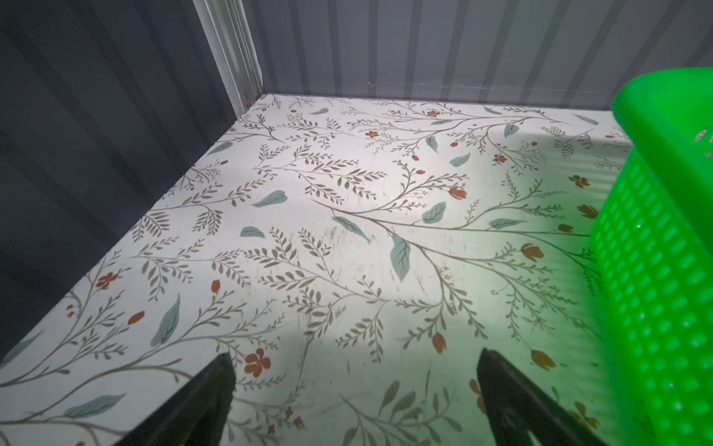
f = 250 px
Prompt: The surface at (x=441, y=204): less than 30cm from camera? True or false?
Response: True.

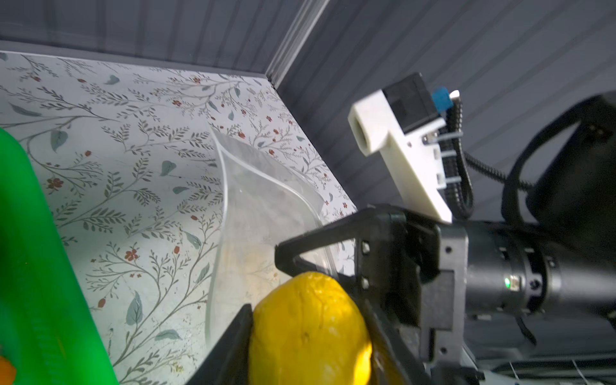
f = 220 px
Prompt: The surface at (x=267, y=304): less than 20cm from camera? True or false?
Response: True.

